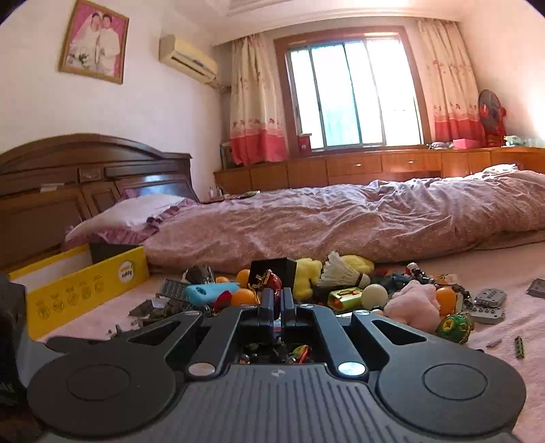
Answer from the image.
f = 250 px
(1) Guess how far the grey remote near x=489, y=302 is from the lens.
Solution: 0.266 metres
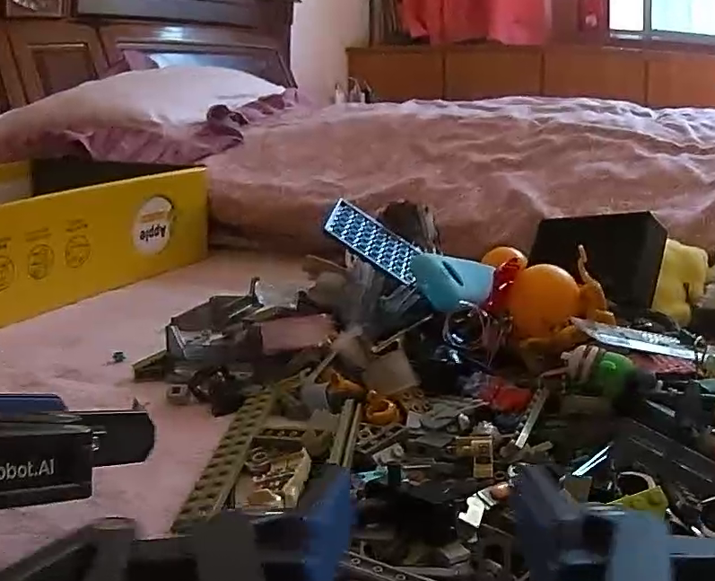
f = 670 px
(2) Guess how far pixel x=277, y=31 is from the lens.
Solution: 2.149 metres
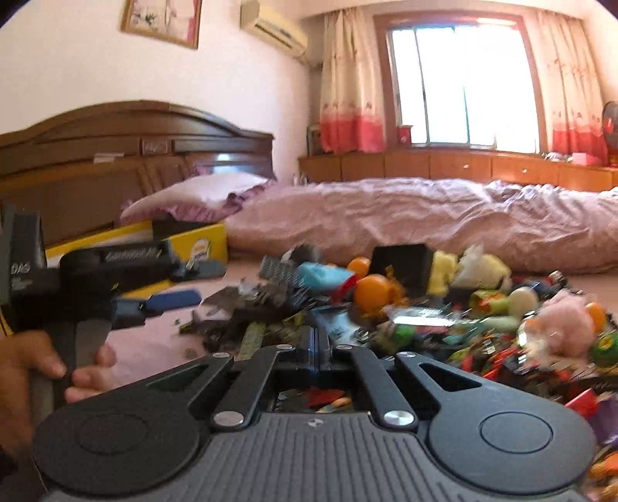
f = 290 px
(3) Guess how far the yellow box near x=199, y=241 is from the lens.
Solution: 0.557 metres
